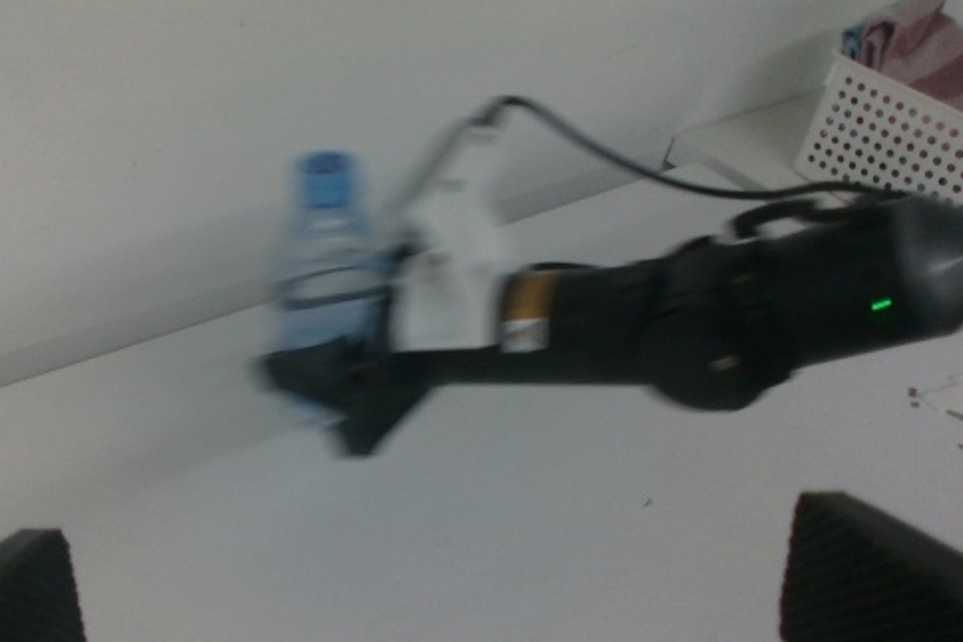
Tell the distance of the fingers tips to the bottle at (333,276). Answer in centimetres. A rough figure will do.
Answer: approx. 35 centimetres
